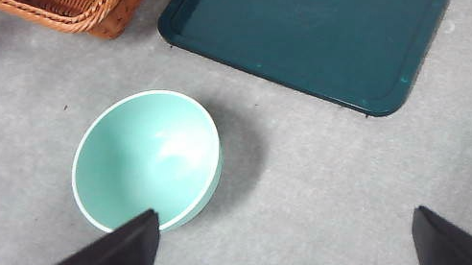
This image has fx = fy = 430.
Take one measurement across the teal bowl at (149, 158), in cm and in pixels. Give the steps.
True span ≈ 11.9 cm
Opposite edges: (72, 162), (222, 159)
Span in pixels = √((222 - 72)² + (162 - 159)²) = 150 px
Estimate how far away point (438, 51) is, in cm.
39.9
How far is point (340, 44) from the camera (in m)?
0.415
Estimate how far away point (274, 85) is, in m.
0.413
